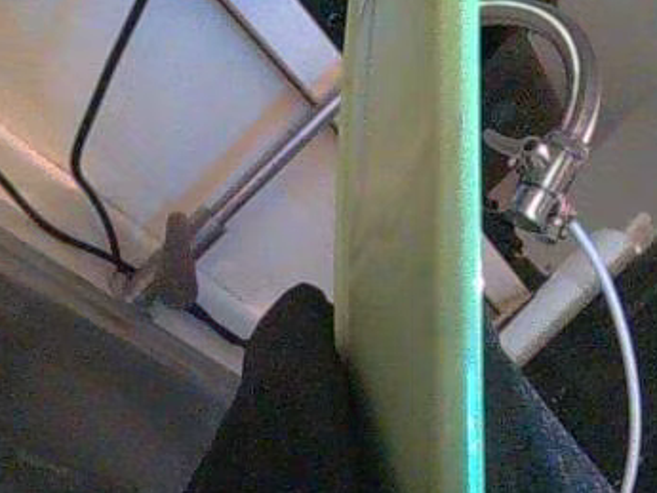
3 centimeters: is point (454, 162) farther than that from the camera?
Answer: Yes.
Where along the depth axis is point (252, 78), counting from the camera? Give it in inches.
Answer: 22.5 inches.
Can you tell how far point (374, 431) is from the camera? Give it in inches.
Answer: 2.8 inches.
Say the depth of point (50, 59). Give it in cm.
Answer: 49.7 centimeters.
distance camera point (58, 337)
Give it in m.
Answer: 0.496 meters.
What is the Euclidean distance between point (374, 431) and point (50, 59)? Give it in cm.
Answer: 48.4 centimeters.
